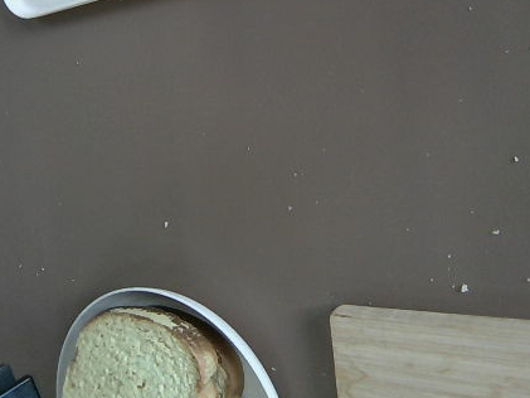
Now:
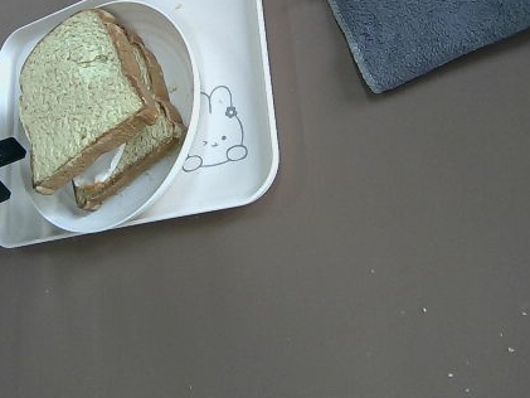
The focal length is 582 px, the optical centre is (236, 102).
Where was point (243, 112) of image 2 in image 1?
out of view
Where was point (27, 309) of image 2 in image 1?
[58, 83]
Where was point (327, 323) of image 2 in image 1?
[411, 70]
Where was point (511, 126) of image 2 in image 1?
out of view
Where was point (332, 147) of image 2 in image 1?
out of view
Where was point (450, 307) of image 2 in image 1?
out of view
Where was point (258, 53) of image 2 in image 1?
out of view
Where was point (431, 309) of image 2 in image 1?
out of view
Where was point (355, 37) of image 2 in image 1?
out of view
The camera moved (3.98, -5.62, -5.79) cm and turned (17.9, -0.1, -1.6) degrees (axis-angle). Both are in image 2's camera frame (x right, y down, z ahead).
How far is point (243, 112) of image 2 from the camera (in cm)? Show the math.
Match in image 1: out of view, so can't triangulate
Estimated depth ≈ 44.7 cm
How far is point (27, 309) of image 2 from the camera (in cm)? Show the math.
Match in image 1: (58, 83)
Lens distortion: small
With the camera's turn undone = (58, 83) rotated by (-17.9, 0.1, 1.6) degrees = (50, 264)
Parallax in y = 264 - 309 = -45 px
Pixels from centre = 264 - 102 = 162 px
Depth = (focal length × move down - pixels from centre × move ahead) / parallax = (582 × (-5.62) - 162 × (-5.79)) / (-45) = (-3270.84 - (-937.98)) / (-45) = -2332.86 / (-45) = 51.8 cm
